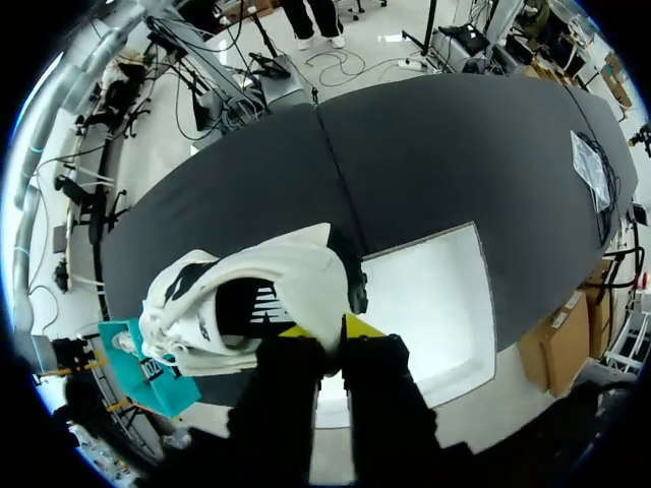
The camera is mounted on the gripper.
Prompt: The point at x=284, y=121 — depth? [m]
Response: 0.452 m.

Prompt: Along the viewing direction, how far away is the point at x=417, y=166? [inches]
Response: 15.5 in.

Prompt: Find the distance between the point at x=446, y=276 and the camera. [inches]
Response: 14.4 in.

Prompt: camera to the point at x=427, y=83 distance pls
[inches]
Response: 15.8 in.

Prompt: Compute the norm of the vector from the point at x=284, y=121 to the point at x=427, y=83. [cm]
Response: 38.3 cm.

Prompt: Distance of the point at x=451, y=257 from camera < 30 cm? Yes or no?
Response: No.

